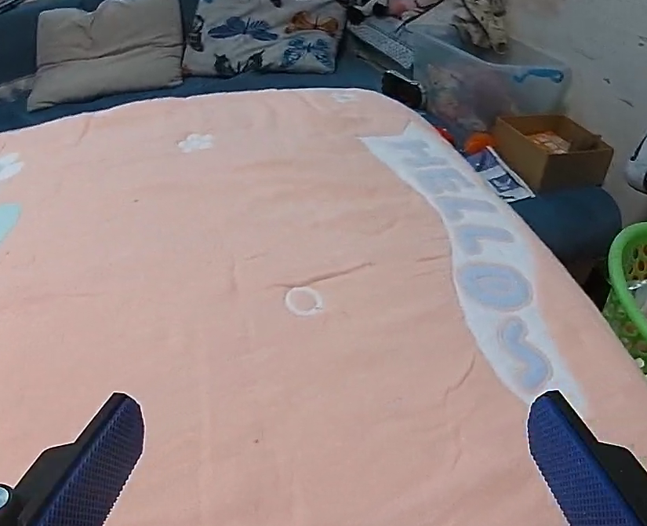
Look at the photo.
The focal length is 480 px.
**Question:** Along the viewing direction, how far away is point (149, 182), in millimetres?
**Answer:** approximately 443mm

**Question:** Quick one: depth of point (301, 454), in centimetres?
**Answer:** approximately 23.7cm

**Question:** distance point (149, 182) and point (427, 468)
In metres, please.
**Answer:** approximately 0.358m

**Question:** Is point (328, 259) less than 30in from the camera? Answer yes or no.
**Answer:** yes

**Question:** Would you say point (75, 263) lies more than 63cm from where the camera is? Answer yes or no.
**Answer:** no

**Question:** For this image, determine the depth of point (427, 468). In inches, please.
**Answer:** approximately 9.1in

